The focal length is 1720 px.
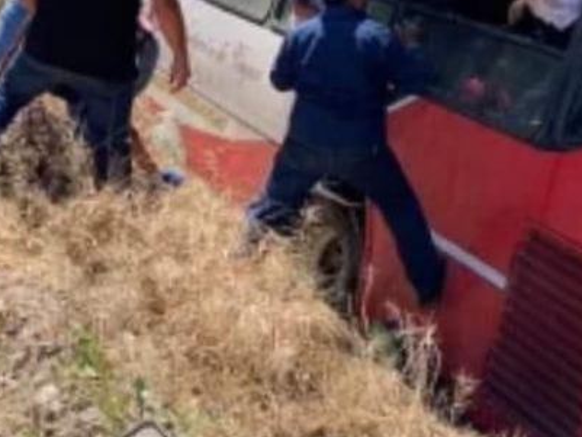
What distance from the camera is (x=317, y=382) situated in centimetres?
529

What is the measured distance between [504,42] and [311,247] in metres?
1.26

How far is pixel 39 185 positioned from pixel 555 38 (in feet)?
7.25

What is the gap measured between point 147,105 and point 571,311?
472 cm

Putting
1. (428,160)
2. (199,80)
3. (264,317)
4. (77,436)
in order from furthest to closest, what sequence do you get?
(199,80), (428,160), (264,317), (77,436)

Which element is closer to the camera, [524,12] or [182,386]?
[182,386]

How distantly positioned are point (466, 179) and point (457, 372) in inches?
28.0

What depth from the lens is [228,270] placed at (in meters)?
6.04

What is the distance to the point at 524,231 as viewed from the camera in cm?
585

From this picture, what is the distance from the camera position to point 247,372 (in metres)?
5.23

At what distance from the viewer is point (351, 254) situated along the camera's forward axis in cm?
711

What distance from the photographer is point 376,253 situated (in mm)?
6860

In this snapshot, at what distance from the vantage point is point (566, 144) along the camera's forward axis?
224 inches

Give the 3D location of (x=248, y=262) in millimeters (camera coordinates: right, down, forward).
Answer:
(-152, 159, 6352)

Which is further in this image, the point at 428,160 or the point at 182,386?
the point at 428,160

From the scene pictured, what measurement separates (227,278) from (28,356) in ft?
3.04

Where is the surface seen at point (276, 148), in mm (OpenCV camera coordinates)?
(-67, -322, 7955)

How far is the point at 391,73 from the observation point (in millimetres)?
6448

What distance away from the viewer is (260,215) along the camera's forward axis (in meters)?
6.70

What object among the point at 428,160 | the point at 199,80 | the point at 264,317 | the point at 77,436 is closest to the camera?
the point at 77,436

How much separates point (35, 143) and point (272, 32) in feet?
5.04

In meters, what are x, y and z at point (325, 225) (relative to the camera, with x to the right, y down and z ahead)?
(0.15, 0.03, 7.19)

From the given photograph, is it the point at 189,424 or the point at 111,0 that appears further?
the point at 111,0
